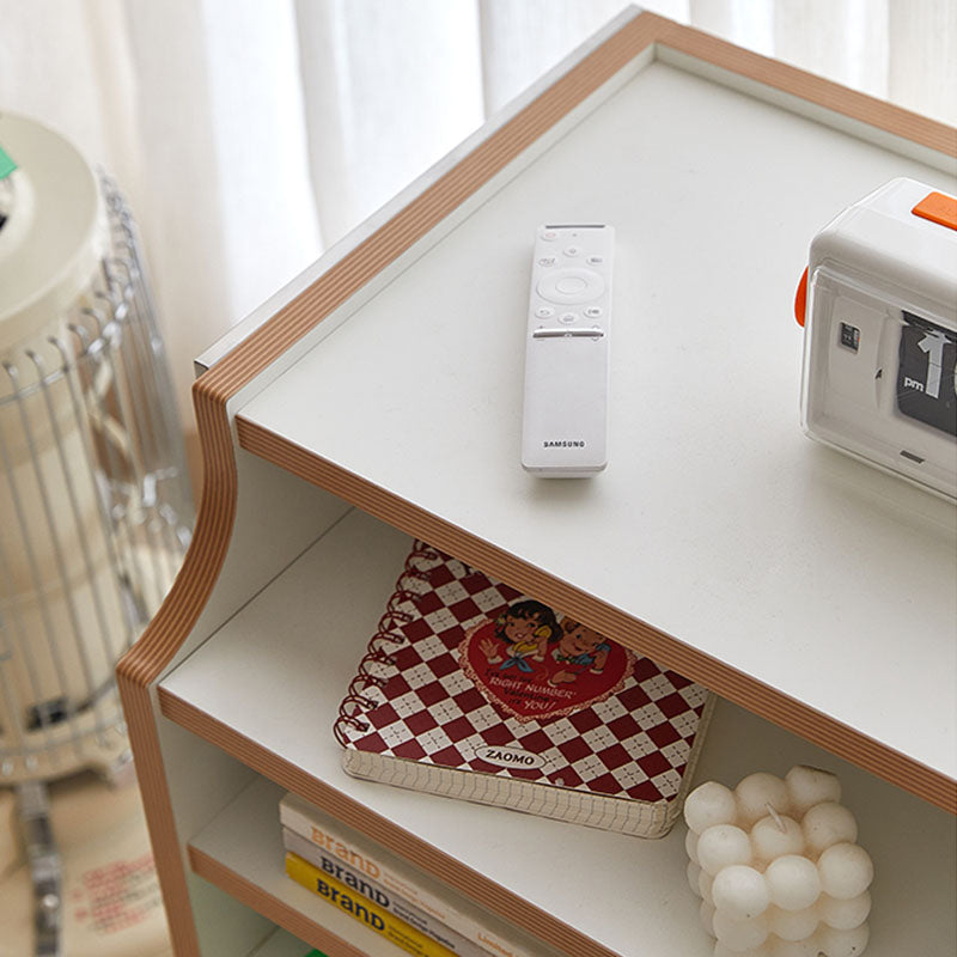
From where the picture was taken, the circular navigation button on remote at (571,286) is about 1.206 m away.
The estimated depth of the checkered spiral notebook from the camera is 1.195 m.
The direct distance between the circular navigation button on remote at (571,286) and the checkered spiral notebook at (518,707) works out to 0.208 m.
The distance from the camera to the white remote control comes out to 1.173 m.
